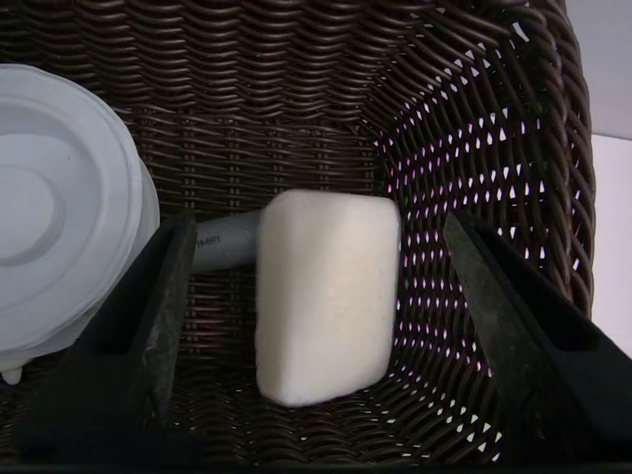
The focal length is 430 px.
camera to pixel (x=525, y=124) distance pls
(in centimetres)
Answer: around 16.2 centimetres
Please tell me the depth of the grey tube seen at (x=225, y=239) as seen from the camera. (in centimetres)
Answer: around 19.4 centimetres
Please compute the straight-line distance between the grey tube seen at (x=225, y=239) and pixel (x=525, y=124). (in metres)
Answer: around 0.131 metres
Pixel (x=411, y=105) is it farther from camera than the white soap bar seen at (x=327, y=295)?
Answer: yes
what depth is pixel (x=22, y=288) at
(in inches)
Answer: around 5.9 inches
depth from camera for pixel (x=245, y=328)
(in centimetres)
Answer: around 21.2 centimetres
